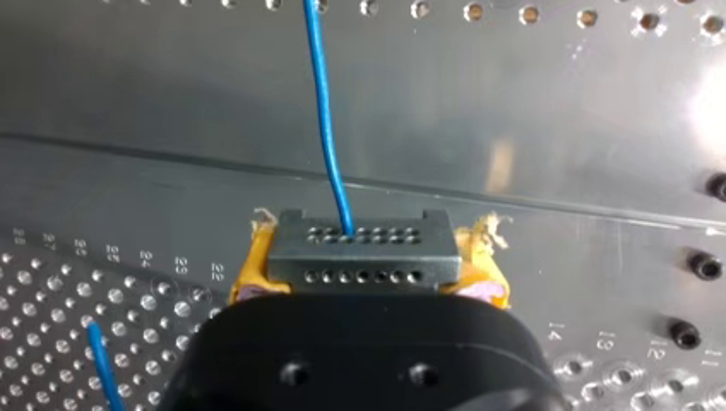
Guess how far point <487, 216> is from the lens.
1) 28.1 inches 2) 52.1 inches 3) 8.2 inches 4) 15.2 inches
3

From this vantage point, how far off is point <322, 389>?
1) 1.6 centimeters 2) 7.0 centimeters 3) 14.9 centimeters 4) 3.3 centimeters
2

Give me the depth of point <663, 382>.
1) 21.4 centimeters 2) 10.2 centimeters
1

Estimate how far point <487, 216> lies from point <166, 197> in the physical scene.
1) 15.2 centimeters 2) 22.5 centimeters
1

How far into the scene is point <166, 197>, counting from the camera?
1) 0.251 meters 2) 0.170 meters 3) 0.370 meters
1

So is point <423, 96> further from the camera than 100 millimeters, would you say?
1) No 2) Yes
2

